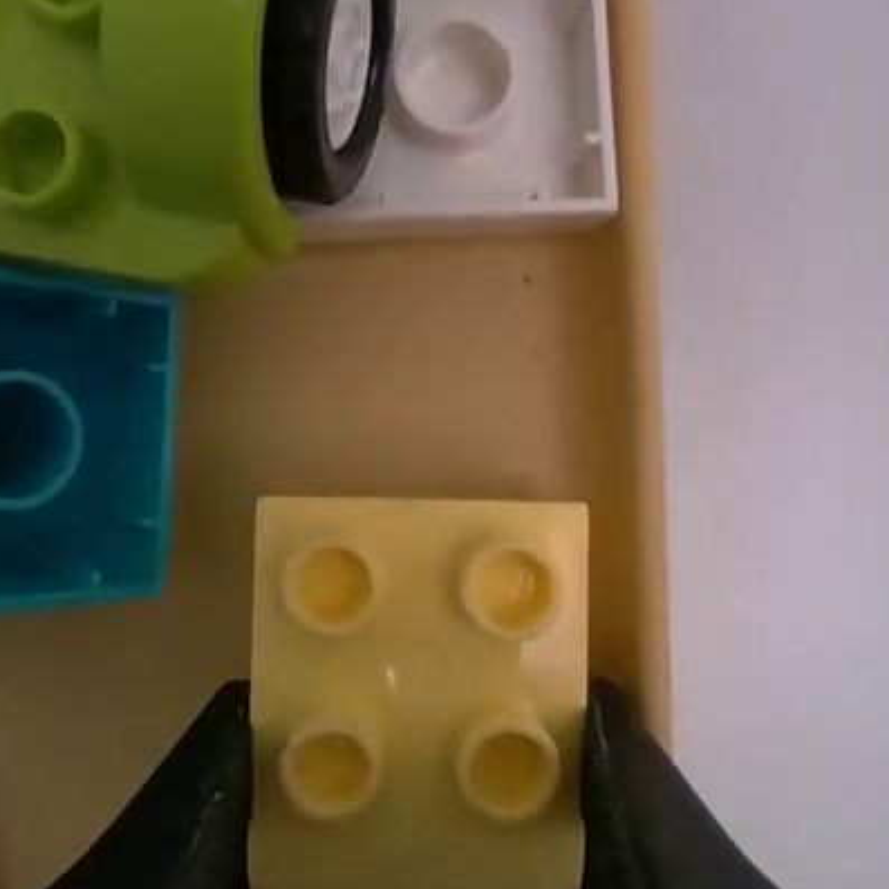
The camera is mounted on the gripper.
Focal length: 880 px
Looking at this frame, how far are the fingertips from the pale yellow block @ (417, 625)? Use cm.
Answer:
roughly 2.0 cm
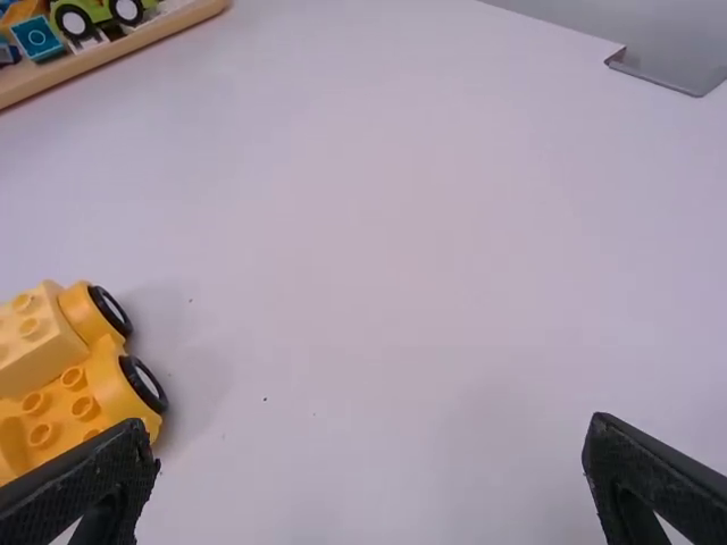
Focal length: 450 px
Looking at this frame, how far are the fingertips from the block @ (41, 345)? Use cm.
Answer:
roughly 14.1 cm
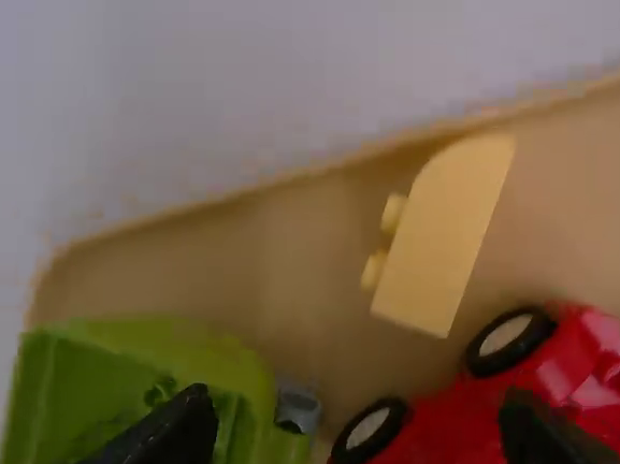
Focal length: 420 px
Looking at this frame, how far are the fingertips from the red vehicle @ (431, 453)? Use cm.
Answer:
roughly 3.2 cm
